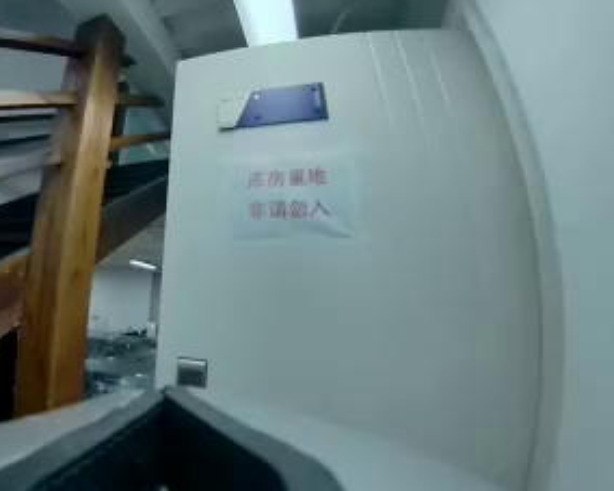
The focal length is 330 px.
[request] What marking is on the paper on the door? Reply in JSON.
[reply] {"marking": "Chinese characters", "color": "red", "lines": 2}
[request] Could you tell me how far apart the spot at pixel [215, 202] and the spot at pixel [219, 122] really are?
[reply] About 21.6 cm.
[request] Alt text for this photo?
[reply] A white door with a blue sign and a paper notice in red Chinese characters, beside a wooden post.
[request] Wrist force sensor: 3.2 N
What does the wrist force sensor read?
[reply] The wrist force sensor reads 3.2 N.
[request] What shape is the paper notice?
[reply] Roughly rectangular
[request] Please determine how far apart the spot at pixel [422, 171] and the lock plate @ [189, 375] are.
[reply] About 68.0 cm.
